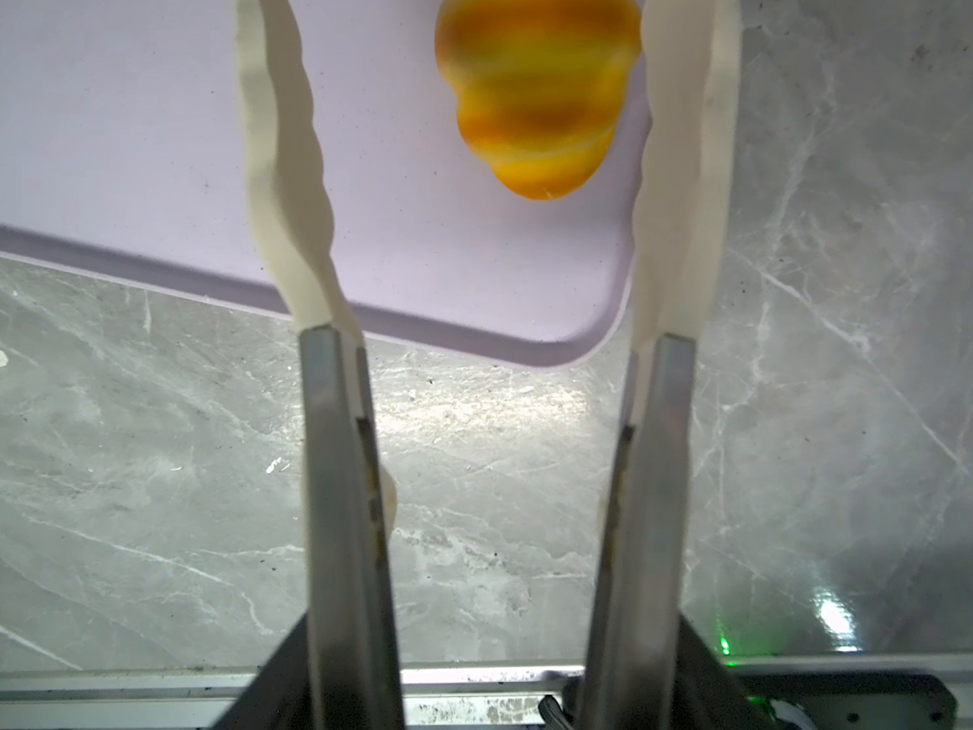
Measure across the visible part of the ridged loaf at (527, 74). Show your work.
Physical size ≈ 6.0 cm
Edge pixels: (441, 74), (629, 74)
Size in the image = 629 - 441 = 188 px
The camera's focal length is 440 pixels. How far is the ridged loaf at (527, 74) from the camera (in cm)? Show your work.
Distance = focal length · physical size / size in the image = 440 · 6.0 / 188 = 14.0 cm
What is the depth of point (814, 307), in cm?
19.0
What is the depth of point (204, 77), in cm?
17.9
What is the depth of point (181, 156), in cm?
18.7
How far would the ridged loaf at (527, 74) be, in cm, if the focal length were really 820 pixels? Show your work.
Distance = focal length · physical size / size in the image = 820 · 6.0 / 188 = 26.2 cm
